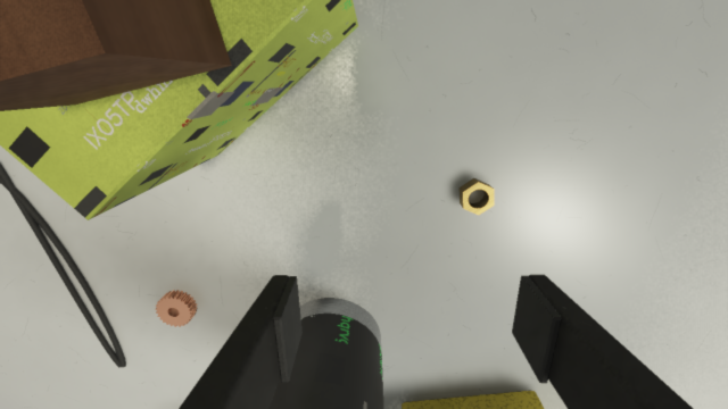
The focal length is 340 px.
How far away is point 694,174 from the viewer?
18.1 cm

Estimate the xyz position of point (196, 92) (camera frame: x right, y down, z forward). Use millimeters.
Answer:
(-41, -28, 84)

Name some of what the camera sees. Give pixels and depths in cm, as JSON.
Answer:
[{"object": "box", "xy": [176, 113], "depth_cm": 8.6}, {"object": "gear", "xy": [176, 308], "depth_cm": 20.8}, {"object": "nut", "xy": [482, 202], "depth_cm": 18.5}]

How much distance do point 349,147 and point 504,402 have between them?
19.6 centimetres

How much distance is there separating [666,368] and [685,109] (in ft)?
0.559

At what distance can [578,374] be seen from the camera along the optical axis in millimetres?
74

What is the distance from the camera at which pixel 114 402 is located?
9.71 inches

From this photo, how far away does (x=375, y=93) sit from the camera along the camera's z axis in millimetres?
170

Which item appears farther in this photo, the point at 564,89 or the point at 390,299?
the point at 390,299

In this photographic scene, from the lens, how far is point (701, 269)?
0.201m

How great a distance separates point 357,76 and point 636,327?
0.229 m

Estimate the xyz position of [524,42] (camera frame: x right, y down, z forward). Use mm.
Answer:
(76, -76, 161)

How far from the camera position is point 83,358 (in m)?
0.233

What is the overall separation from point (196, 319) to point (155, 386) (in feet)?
0.229

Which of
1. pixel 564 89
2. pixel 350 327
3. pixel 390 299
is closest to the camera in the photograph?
pixel 564 89

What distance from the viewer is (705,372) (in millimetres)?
227

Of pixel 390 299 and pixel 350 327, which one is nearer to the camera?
pixel 350 327

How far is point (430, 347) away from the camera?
22.4 centimetres
